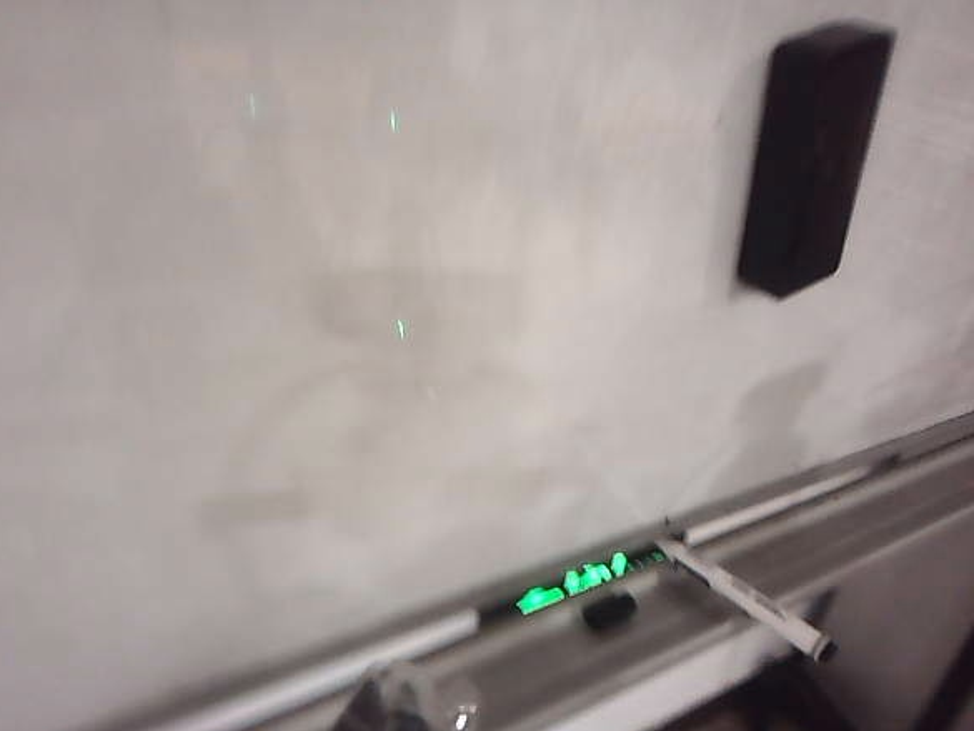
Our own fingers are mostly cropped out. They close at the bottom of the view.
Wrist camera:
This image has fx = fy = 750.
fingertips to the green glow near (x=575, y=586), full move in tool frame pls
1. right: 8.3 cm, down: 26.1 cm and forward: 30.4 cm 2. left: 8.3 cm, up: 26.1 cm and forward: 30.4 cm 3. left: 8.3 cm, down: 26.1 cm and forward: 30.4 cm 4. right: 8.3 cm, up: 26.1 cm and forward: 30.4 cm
1.
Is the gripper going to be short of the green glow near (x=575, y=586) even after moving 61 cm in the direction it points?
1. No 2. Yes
1.
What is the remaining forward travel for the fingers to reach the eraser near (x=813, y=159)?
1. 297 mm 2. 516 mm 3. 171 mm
1.
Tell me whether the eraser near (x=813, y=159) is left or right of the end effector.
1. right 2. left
1.
